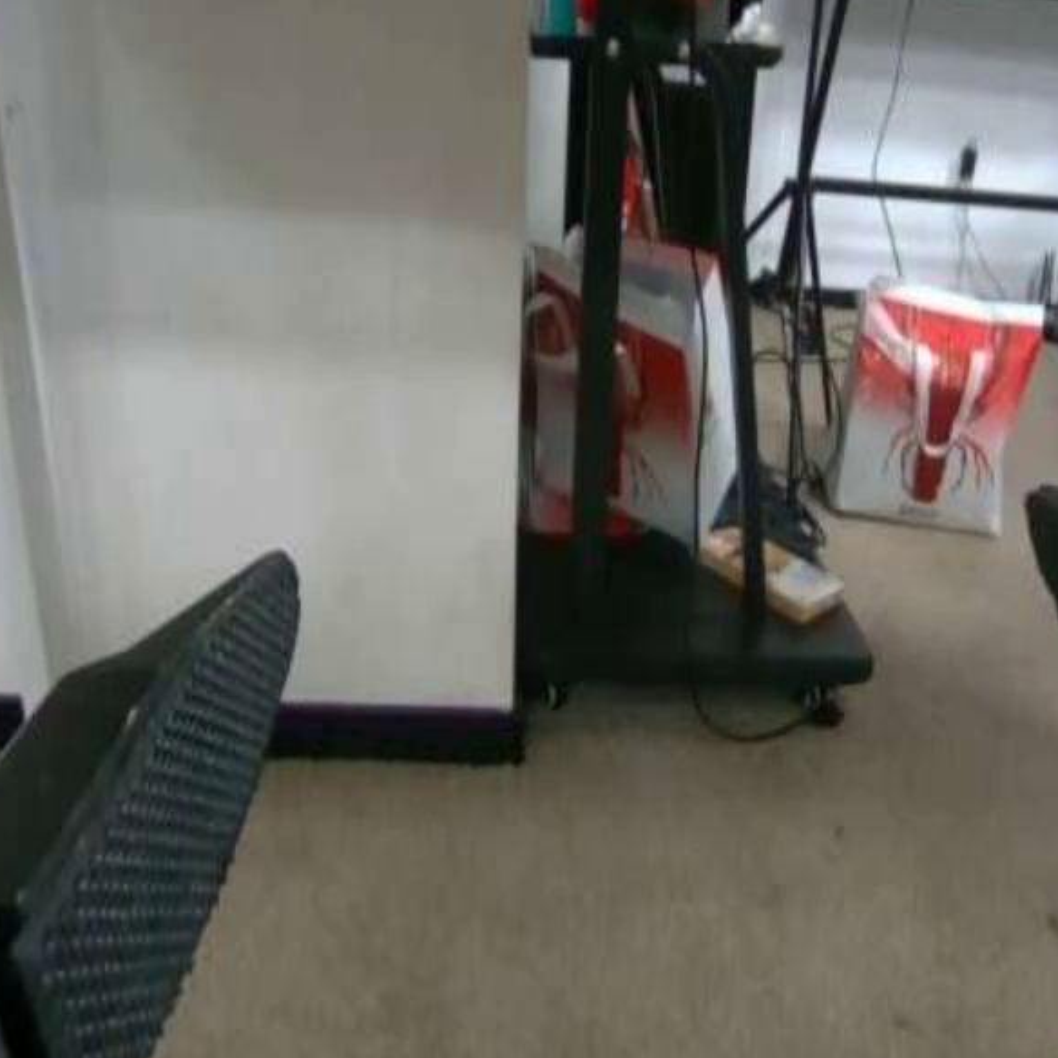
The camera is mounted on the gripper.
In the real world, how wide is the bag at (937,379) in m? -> 0.27 metres
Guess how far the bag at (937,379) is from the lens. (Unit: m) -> 1.43 metres
